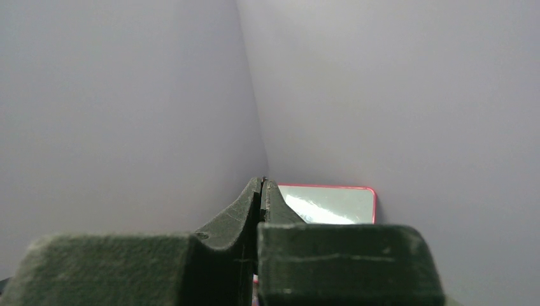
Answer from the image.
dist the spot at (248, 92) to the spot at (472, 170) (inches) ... 27.1
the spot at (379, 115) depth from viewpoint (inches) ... 26.2
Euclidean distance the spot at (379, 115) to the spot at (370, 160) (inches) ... 5.0
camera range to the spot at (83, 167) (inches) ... 26.2
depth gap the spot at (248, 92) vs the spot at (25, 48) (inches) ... 16.2
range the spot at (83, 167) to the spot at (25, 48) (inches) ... 10.8
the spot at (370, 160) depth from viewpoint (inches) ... 28.8
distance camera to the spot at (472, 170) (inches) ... 22.0
